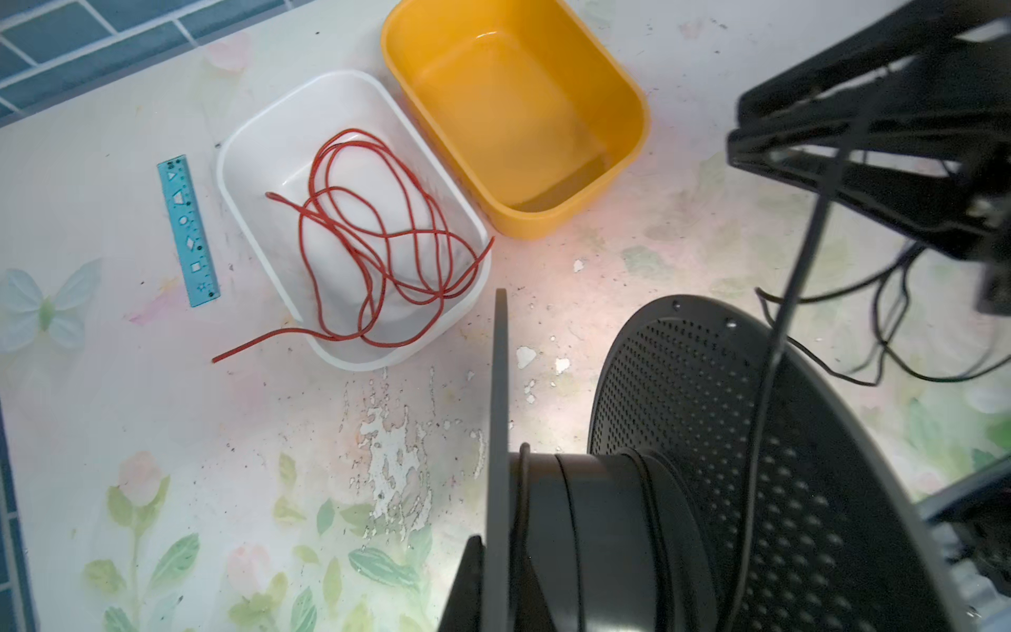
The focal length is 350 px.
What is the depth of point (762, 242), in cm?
35.1
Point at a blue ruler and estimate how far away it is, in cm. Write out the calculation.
Position in the image: (174, 169)
Edges: (170, 160), (206, 302)
Apparent size = √((206 − 170)² + (302 − 160)²) = 146 px
Actual size ≈ 16.0 cm
Distance = focal length × actual size / apparent size = 350 × 16.0 / 146 = 38.4 cm
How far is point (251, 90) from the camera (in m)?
0.40
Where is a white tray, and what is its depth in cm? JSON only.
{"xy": [265, 161], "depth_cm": 33.9}
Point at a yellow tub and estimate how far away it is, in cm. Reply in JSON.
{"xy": [528, 104], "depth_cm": 37.9}
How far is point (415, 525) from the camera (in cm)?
31.6
